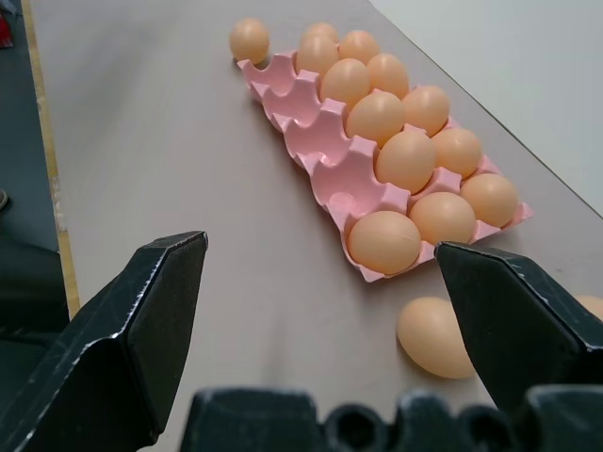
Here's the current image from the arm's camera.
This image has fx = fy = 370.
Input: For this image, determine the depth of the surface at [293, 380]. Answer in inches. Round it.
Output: 8 in.
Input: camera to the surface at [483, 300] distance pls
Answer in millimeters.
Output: 81 mm.
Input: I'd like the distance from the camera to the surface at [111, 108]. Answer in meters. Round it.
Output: 0.33 m.
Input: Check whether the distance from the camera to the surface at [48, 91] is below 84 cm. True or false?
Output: True.
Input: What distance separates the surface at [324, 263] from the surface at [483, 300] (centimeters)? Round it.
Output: 17 cm.
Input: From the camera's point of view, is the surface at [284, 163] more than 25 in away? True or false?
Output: False.
